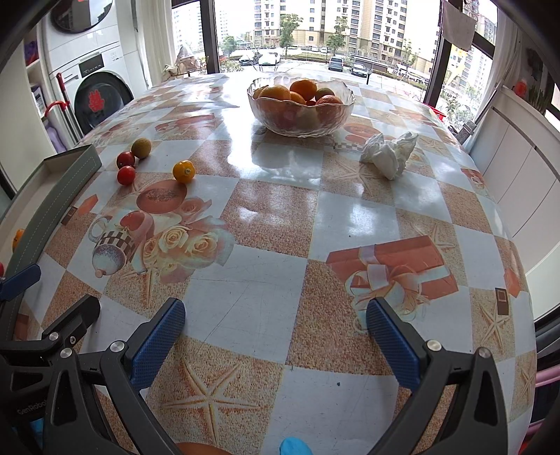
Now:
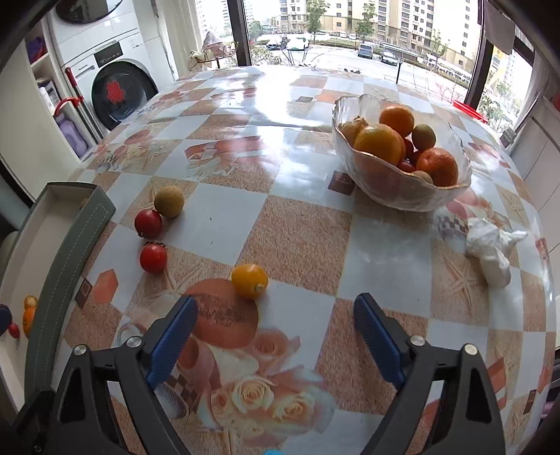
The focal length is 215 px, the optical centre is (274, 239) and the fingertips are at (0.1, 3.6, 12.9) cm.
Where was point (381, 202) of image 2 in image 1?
[283, 134]
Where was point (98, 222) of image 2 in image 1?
[88, 170]
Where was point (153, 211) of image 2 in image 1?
[130, 152]
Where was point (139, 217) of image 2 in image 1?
[120, 155]
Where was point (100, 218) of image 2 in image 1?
[90, 167]
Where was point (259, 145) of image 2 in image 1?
[207, 118]
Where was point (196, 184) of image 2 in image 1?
[160, 142]
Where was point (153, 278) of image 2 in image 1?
[123, 189]
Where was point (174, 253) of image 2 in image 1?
[140, 175]
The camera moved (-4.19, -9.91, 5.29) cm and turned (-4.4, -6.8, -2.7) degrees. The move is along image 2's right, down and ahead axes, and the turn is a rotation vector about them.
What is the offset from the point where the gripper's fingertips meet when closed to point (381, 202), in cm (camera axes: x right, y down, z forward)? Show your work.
In image 1: (283, 134)
Lens distortion: too large to triangulate
Depth ≈ 14.0 cm
Right of the camera ≈ 7.7 cm
Down from the camera ≈ -2.6 cm
From the fingertips = (right, down, depth) − fingertips = (7.7, -2.6, 14.0) − (0.1, 3.6, 12.9) = (7.6, -6.2, 1.1) cm
Between the fingers? no
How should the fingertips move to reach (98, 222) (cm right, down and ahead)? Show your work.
In image 1: (88, 170)
Lens distortion: too large to triangulate
Depth ≈ 15.5 cm
Right of the camera ≈ -16.9 cm
Down from the camera ≈ -1.6 cm
From the fingertips = (right, down, depth) − fingertips = (-16.9, -1.6, 15.5) − (0.1, 3.6, 12.9) = (-17.0, -5.2, 2.6) cm
Between the fingers? no
